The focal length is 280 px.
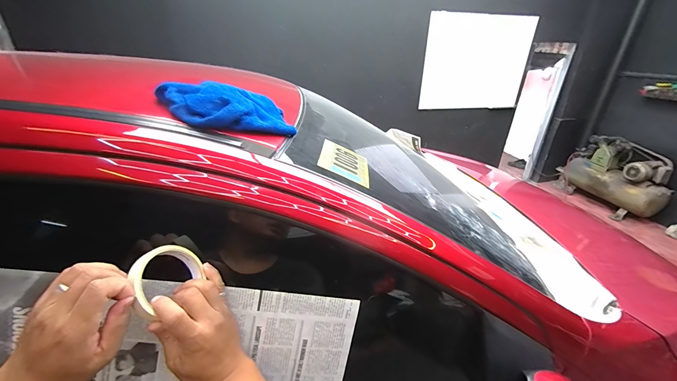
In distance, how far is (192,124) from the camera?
45.7 centimetres

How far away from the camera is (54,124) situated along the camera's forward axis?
0.397 meters

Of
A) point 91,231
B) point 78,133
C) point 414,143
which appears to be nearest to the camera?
point 78,133

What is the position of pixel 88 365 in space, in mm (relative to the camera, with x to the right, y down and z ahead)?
(-255, 178, 291)

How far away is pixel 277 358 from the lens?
450 millimetres

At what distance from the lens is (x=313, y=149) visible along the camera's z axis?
0.532 meters

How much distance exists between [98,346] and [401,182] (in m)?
0.526

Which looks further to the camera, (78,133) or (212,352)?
(78,133)

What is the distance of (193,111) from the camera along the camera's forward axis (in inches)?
17.92

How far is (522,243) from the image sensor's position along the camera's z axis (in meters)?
0.829

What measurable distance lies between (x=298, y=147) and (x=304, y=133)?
3.02 inches

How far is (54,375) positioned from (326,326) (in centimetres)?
31.4

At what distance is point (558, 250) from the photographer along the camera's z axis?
890 millimetres

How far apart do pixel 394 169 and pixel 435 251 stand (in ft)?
0.772

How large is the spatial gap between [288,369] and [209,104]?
1.465ft

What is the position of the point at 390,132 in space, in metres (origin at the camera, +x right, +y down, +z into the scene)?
(0.321, -0.363, 1.768)

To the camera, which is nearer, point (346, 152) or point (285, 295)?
point (285, 295)

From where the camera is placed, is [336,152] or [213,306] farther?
[336,152]

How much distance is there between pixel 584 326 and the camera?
56.0 centimetres

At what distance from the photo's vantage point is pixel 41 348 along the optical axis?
0.270 metres

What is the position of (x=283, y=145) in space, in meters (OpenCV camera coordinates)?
(-0.096, -0.079, 0.497)

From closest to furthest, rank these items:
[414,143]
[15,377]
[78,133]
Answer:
1. [15,377]
2. [78,133]
3. [414,143]

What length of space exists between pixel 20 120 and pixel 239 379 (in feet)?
1.512
